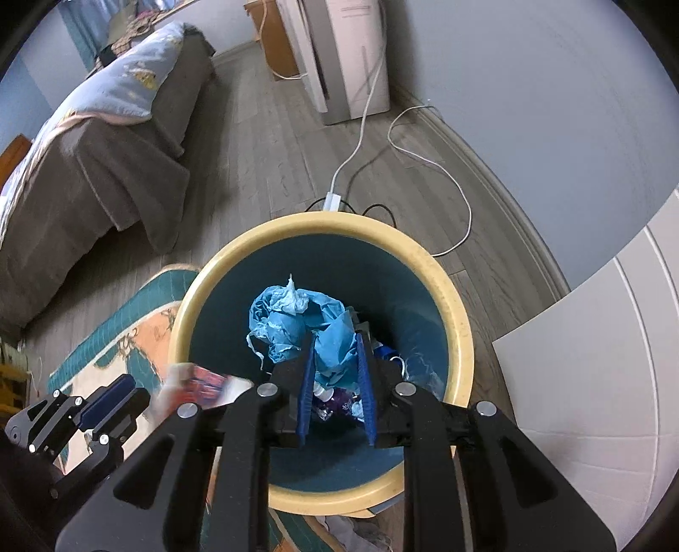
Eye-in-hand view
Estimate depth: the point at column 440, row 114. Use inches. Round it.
around 22 inches

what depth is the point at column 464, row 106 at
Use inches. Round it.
around 18 inches

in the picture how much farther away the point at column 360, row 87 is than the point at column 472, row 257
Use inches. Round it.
around 7 inches

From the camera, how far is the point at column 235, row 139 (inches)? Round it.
around 33 inches

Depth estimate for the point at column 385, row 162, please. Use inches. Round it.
around 25 inches

